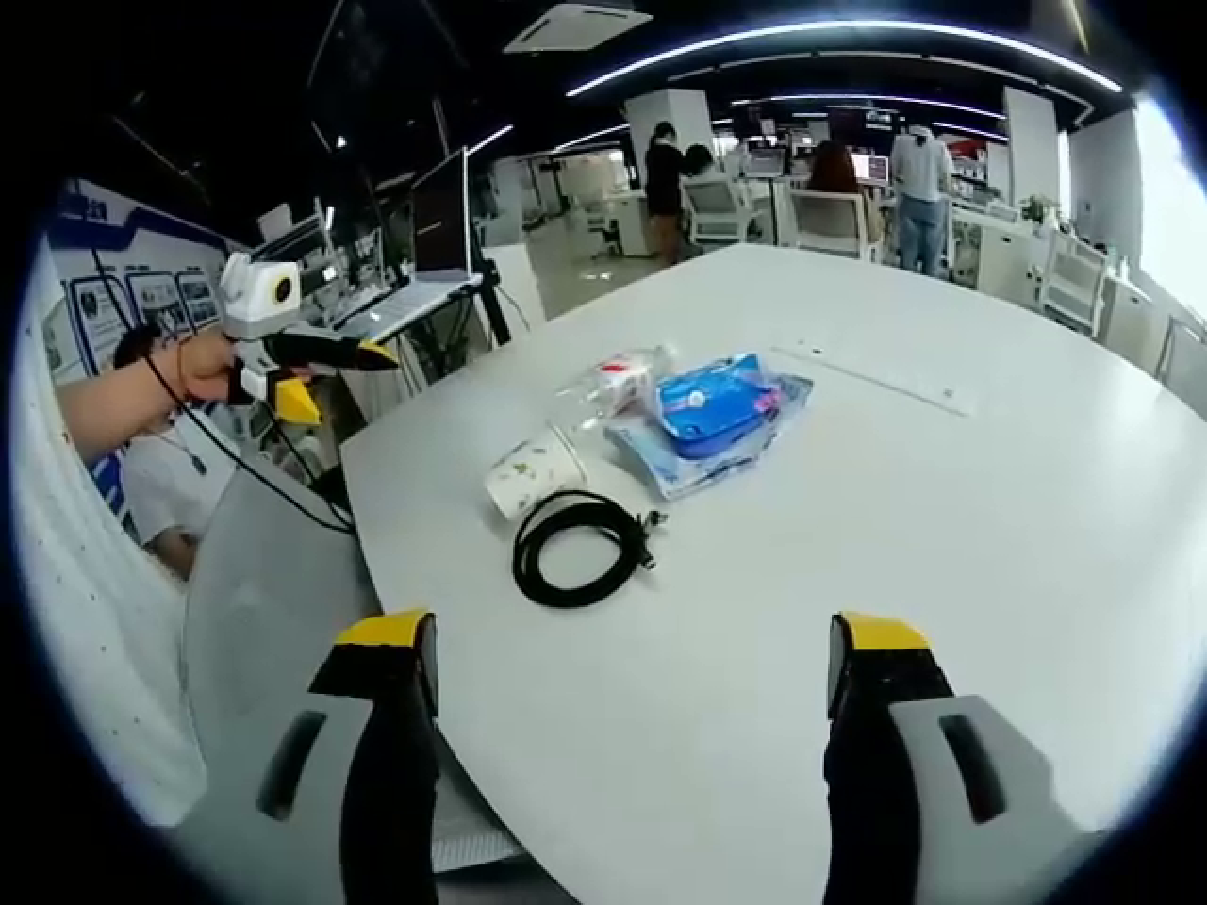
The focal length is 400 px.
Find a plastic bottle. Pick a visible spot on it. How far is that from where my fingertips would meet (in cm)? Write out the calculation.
Where the fingertips would meet: at (656, 600), depth ≈ 12.8 cm
Plastic bottle: at (627, 378), depth ≈ 44.8 cm
Ahead = object depth − fingertip depth = 44.8 − 12.8 = 32.0 cm
Right of the fingertips ≈ -0.8 cm
Down from the fingertips ≈ -12.3 cm
Straight-line distance = √(ahead² + right² + down²) = √(32.0² + (-0.8)² + (-12.3)²) = 34.3 cm
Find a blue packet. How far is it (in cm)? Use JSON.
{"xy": [713, 404], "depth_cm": 41.5}
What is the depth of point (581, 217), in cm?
455.6
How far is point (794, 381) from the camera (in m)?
0.41
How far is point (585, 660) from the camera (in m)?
0.24
